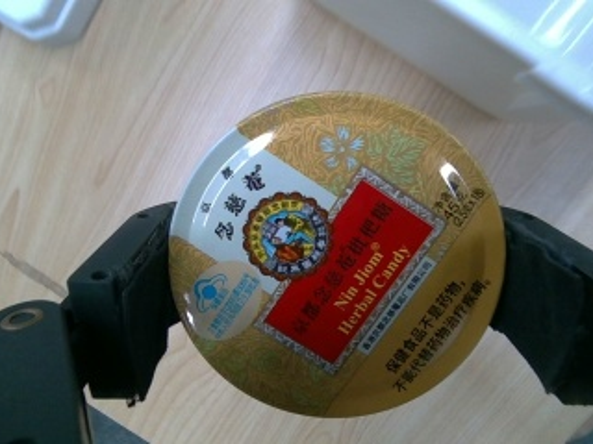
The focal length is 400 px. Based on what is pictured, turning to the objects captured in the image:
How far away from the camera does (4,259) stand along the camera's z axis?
0.968 feet

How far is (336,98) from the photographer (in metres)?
0.08

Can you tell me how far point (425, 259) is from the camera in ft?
0.27

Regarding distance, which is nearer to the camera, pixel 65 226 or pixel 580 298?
pixel 580 298

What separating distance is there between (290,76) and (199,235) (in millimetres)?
181

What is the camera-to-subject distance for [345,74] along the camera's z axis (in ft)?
0.77

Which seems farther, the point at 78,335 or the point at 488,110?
the point at 488,110

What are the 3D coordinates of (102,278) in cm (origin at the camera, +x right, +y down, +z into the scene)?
(-3.4, 1.0, 6.9)

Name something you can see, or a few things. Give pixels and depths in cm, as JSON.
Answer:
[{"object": "round gold candy tin", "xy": [338, 254], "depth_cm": 8.1}]

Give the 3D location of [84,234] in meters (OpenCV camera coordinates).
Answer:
(-0.150, 0.009, 0.280)

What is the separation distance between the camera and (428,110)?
230 millimetres

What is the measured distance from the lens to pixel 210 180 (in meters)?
0.08

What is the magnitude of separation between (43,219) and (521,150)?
0.32m

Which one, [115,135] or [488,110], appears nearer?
[488,110]

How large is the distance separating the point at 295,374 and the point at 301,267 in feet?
0.08

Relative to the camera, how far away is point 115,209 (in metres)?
0.27

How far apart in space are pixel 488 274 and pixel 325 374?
0.04 metres

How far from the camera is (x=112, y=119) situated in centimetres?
26.1
